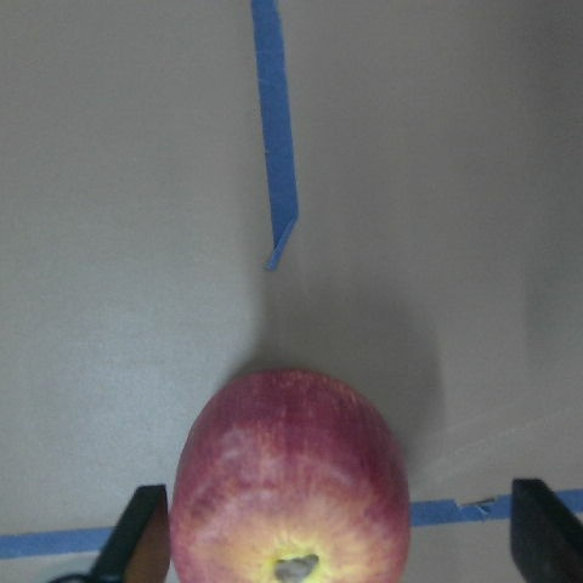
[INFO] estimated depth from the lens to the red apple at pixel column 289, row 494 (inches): 6
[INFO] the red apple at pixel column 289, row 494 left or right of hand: left
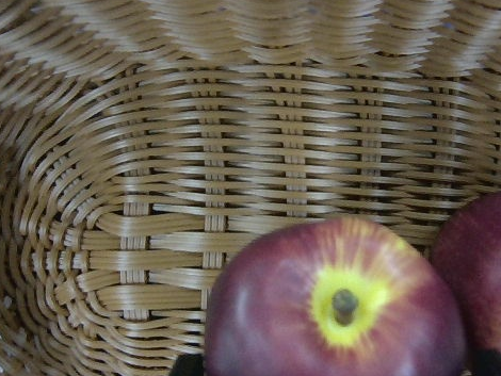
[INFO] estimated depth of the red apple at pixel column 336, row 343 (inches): 5
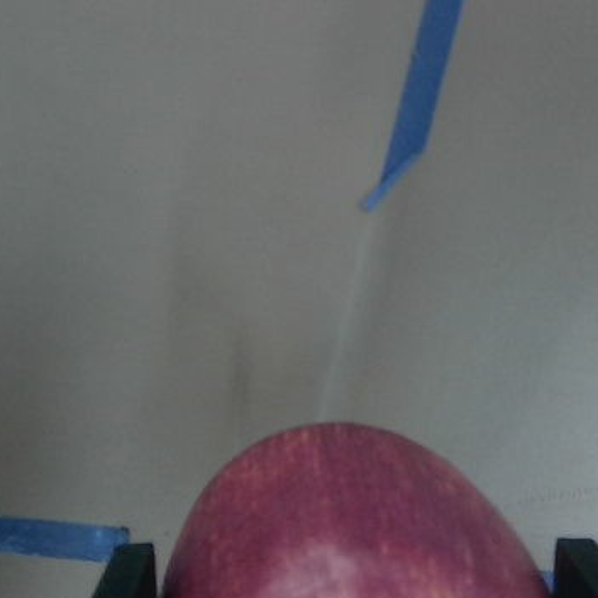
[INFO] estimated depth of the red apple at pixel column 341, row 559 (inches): 5
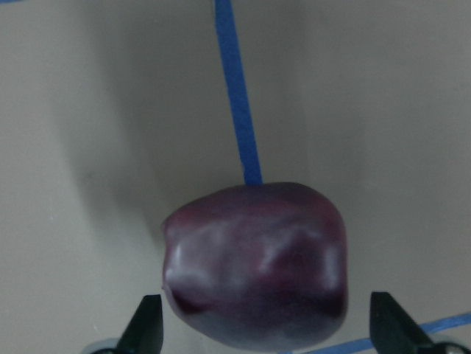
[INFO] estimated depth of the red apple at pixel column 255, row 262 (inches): 5
